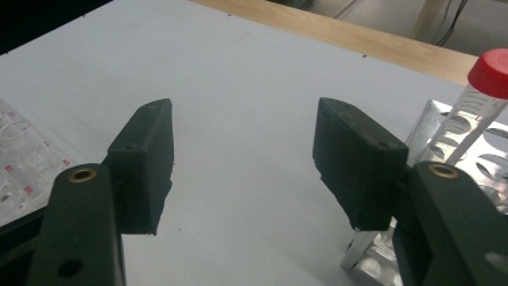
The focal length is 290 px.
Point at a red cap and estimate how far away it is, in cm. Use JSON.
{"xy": [488, 76], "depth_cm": 11.9}
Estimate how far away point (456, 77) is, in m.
0.34
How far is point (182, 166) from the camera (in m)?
0.26
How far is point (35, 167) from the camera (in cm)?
17.6
